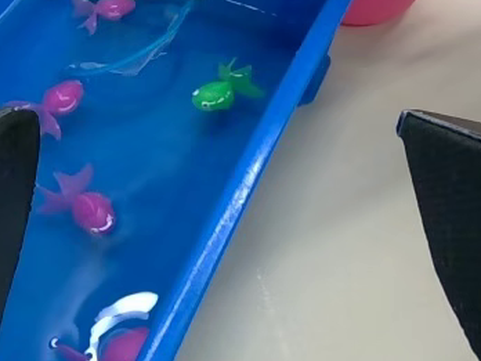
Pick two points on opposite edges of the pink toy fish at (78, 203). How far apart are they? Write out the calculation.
Physical size ≈ 3.1 cm
Endpoints: (42, 212), (105, 197)
Size in the image = √((105 − 42)² + (212 − 197)²) = 65 px
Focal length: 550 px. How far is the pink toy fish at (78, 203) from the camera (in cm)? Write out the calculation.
Depth = focal length × physical size ÷ size in the image = 550 × 3.1 ÷ 65 = 26.2 cm
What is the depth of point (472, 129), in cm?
8.0
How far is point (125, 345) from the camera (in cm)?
22.2
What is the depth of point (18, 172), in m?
0.084
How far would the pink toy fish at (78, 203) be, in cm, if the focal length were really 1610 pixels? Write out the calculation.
Depth = focal length × physical size ÷ size in the image = 1610 × 3.1 ÷ 65 = 76.8 cm
